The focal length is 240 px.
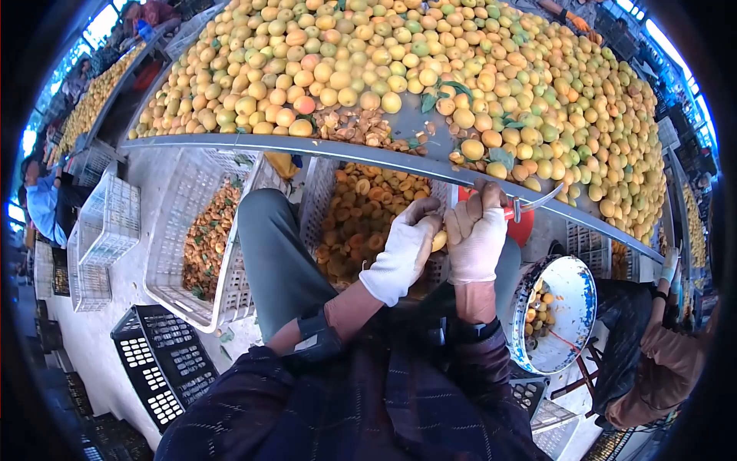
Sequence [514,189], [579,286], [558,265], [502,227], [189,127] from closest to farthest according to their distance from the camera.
[502,227] → [514,189] → [189,127] → [579,286] → [558,265]

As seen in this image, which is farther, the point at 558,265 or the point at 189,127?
the point at 558,265

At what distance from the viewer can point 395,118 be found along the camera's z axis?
44.1 centimetres

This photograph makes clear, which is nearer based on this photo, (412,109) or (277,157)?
(412,109)

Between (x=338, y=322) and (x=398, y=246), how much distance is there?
115 mm

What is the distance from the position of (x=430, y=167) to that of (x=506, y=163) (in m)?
0.162

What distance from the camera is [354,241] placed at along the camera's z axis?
25.89 inches

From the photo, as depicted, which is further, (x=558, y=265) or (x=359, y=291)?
(x=558, y=265)

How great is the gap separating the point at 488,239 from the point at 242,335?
87.2 cm

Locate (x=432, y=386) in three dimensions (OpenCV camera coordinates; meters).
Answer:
(0.073, 0.171, 0.217)

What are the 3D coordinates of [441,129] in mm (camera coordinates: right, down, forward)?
(152, -215, 434)

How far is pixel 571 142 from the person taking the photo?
391mm

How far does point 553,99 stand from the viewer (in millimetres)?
394

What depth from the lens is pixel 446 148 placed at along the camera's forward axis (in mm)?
420

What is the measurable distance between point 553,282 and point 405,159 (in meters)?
0.658

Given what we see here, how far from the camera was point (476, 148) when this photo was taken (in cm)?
38.6

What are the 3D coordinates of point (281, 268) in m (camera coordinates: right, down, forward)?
(-0.142, 0.057, 0.368)

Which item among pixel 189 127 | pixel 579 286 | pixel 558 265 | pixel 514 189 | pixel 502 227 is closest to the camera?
pixel 502 227

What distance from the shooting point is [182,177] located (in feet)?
2.002

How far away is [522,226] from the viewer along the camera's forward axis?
2.313 feet

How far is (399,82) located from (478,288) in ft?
1.372

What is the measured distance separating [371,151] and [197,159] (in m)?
0.706

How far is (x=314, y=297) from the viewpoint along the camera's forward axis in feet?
1.280
